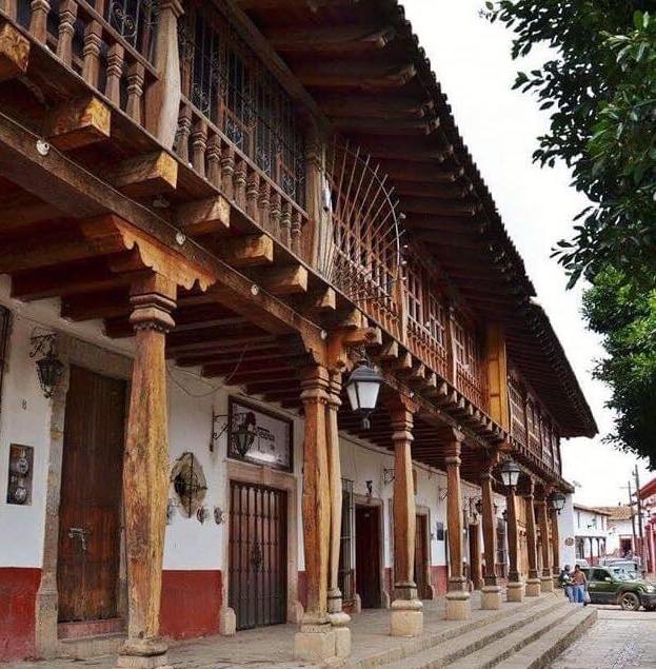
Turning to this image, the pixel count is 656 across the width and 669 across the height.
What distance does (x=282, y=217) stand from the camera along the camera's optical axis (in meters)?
7.74

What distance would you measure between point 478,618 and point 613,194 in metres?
8.62

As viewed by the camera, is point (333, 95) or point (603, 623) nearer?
point (333, 95)

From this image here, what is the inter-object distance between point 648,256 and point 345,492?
9.71 meters

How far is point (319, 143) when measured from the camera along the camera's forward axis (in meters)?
8.78

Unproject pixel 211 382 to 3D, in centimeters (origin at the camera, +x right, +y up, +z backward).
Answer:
(-146, -60, -1037)

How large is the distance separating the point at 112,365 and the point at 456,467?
665 cm

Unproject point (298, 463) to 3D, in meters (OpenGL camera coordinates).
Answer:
(-0.45, -1.97, -12.72)

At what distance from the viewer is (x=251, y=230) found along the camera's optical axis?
6.55m

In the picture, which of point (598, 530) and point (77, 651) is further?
point (598, 530)

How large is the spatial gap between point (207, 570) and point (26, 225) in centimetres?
547

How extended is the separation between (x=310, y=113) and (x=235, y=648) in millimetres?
5685

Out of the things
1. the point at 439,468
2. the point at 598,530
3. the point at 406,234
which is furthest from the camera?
the point at 598,530

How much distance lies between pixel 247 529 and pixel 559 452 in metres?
19.7

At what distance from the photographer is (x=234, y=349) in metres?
8.97

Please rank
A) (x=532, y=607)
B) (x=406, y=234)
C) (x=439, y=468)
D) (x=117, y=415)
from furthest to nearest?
(x=439, y=468) → (x=532, y=607) → (x=406, y=234) → (x=117, y=415)

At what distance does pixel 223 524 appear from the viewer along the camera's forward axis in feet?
34.3

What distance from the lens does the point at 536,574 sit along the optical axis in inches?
837

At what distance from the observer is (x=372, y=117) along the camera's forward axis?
8.90 m

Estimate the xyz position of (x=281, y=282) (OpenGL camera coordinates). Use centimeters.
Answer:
(-40, 45, -725)

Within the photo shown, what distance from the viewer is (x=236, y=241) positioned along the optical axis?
21.8 feet

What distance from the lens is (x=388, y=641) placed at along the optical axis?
983 cm

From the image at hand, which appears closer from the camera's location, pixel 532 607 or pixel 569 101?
pixel 569 101
